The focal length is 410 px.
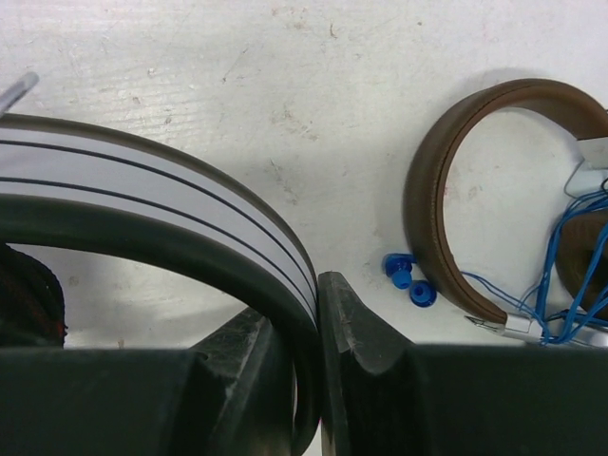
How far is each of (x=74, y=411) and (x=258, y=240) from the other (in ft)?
0.20

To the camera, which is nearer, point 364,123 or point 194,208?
point 194,208

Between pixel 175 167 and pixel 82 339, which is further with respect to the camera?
pixel 82 339

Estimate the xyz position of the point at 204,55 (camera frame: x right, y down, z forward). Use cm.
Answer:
(-5.1, -8.9, 21.3)

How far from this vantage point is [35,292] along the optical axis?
149 millimetres

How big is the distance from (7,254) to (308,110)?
15.7cm

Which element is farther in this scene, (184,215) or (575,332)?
(575,332)

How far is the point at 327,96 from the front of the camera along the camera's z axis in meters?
0.23

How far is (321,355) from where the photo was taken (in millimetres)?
96

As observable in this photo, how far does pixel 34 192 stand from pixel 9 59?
0.17 metres

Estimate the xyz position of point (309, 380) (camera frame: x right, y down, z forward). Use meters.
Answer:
(0.001, 0.036, 0.098)

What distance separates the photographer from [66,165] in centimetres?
7.1

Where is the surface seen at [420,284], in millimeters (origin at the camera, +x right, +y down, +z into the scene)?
(72, 35, 254)

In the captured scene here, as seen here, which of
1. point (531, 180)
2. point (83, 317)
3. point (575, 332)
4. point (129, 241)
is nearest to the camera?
point (129, 241)

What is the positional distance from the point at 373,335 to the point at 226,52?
0.18 m

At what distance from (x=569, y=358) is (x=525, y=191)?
279mm

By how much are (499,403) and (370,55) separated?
0.23 meters

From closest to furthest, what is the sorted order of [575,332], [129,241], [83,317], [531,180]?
[129,241]
[83,317]
[575,332]
[531,180]

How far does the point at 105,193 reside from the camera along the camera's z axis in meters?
0.07

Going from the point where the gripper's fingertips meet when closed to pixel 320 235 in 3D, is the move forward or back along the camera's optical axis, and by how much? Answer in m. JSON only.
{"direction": "forward", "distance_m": 0.096}

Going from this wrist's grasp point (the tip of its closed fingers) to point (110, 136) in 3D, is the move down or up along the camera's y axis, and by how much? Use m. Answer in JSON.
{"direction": "up", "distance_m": 0.036}

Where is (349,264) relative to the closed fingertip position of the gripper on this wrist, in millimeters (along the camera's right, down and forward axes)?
(27, 4, 103)

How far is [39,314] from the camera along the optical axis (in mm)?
150

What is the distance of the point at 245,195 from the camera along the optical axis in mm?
98

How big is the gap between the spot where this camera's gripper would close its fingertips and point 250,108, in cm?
11.5

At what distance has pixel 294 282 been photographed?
0.313 ft

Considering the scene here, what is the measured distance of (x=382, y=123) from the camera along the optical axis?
243 mm
